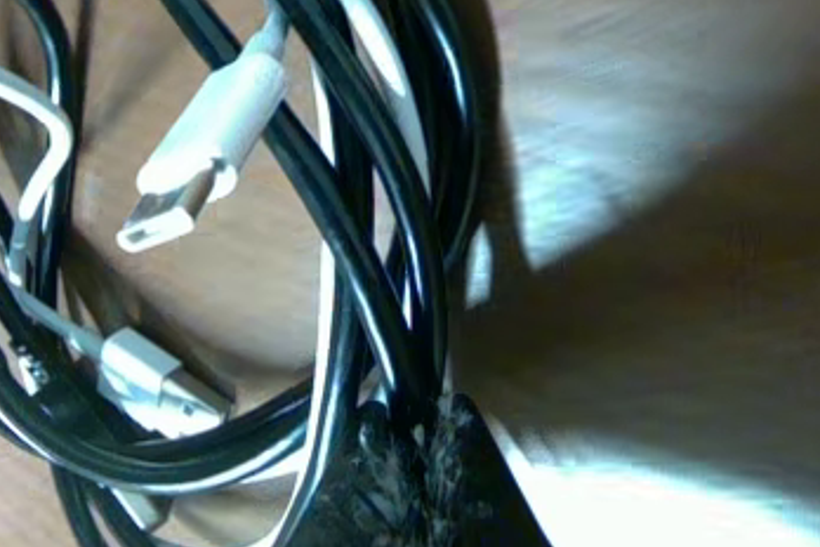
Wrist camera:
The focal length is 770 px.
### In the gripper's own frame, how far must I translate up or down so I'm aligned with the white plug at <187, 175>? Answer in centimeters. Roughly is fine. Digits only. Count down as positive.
-4

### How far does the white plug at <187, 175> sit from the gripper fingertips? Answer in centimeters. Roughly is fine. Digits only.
5

